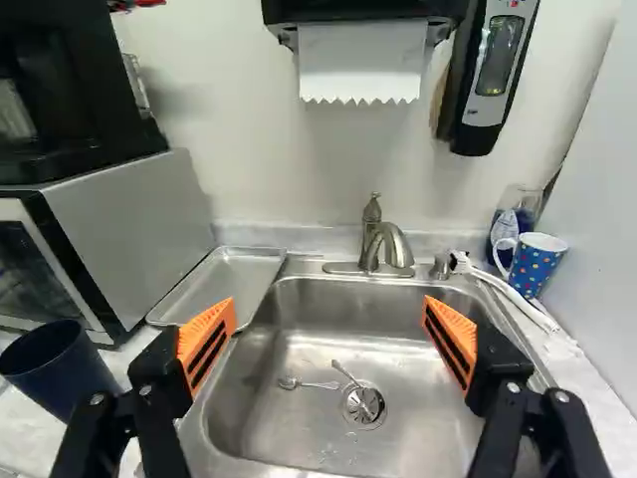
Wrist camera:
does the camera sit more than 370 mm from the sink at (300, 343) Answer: Yes.
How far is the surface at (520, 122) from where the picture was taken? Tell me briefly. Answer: I'd estimate 544 mm.
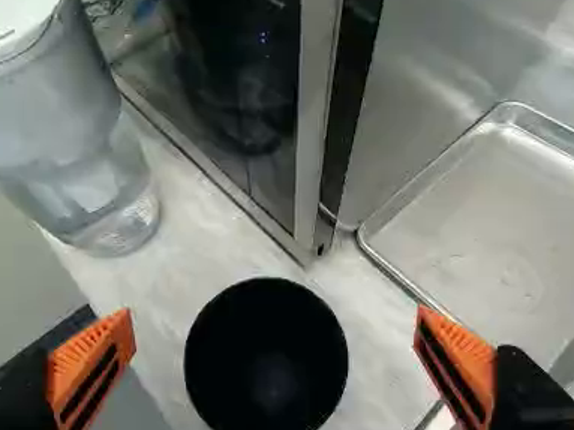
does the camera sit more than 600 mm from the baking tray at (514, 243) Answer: No.
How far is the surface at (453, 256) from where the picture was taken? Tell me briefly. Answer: I'd estimate 400 mm.
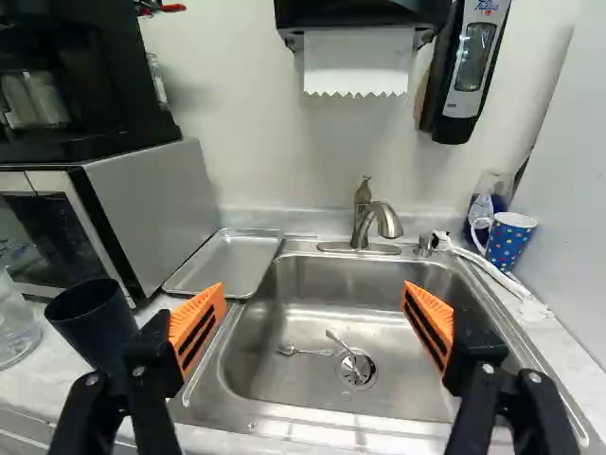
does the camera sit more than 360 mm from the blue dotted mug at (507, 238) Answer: Yes.
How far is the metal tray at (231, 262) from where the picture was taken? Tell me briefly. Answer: I'd estimate 662 mm.
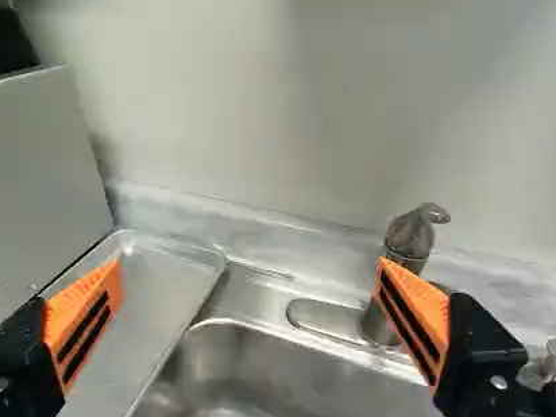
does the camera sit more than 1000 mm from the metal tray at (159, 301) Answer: No.
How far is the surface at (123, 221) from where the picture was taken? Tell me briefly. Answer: I'd estimate 608 mm.
